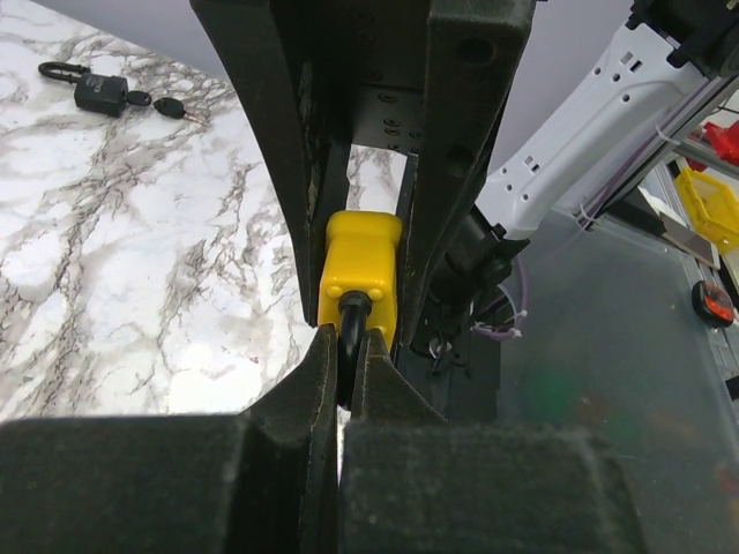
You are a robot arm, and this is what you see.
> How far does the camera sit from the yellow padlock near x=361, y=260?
roughly 14.4 cm
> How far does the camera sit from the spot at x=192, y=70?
roughly 66.0 cm
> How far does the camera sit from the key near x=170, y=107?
roughly 58.2 cm
